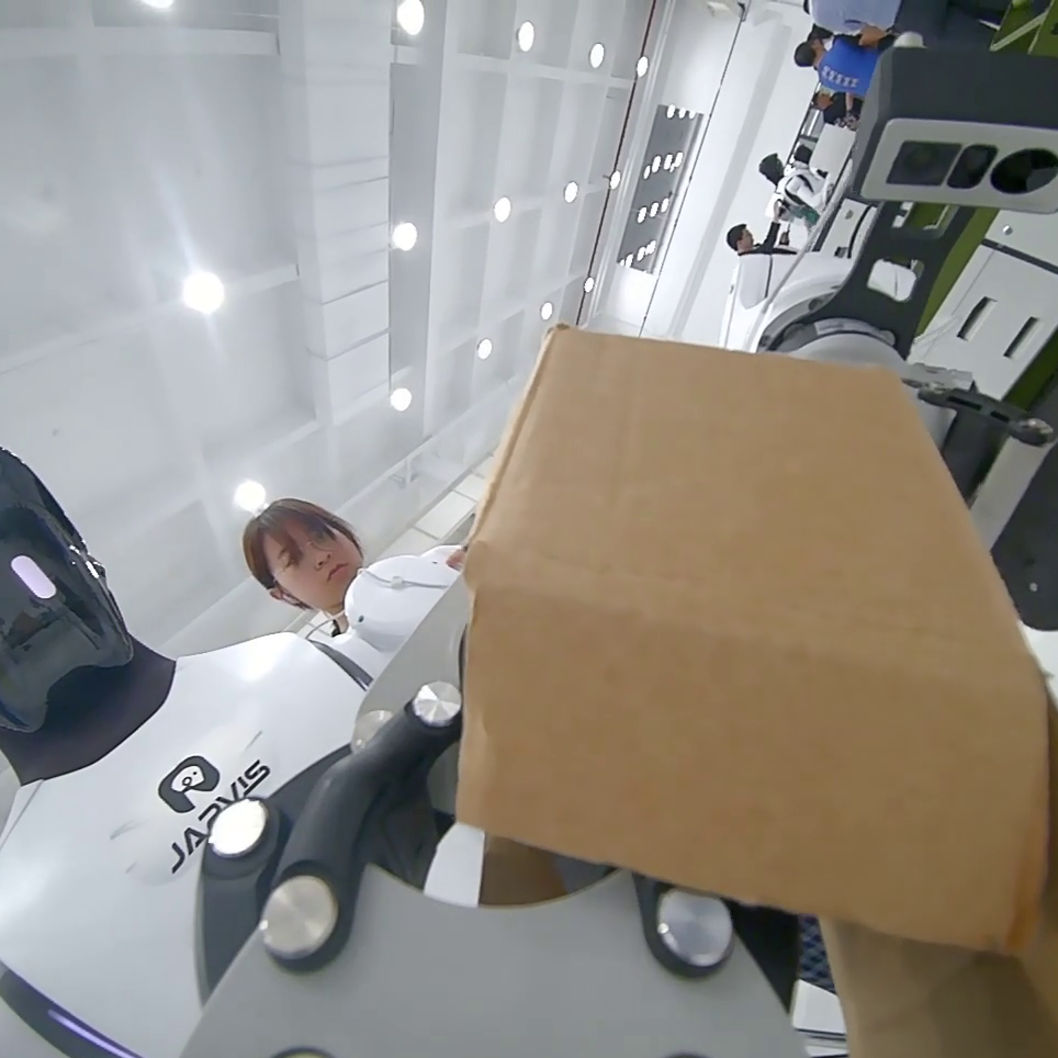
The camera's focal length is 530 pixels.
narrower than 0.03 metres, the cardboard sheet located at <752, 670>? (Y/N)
N.
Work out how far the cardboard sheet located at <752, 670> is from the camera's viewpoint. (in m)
Around 0.065 metres.
